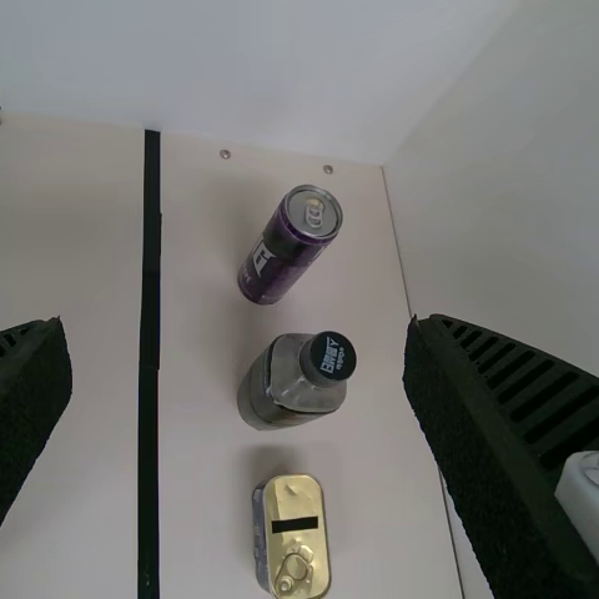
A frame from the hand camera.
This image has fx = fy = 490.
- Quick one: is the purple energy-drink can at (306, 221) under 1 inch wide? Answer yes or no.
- No.
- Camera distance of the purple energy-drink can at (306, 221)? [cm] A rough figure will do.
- 42 centimetres.
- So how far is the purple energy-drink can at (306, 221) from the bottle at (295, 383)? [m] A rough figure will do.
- 0.14 metres.
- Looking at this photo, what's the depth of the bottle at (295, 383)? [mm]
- 378 millimetres.
